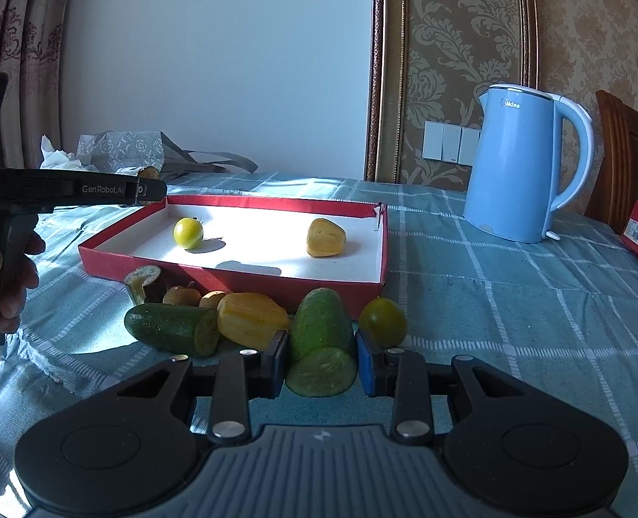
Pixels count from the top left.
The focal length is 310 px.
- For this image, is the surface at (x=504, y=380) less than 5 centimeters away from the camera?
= no
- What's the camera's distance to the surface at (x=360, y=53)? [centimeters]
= 64.2
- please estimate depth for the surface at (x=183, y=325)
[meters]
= 0.186
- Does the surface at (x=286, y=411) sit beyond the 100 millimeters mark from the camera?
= yes
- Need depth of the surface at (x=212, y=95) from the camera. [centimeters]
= 77.8
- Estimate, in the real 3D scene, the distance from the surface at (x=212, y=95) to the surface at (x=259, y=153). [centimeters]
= 23.4
